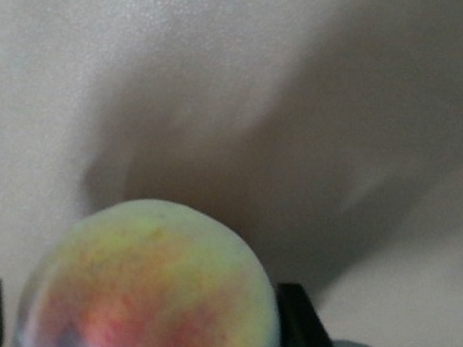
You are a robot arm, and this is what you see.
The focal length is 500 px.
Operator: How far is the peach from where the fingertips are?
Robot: 4.9 cm
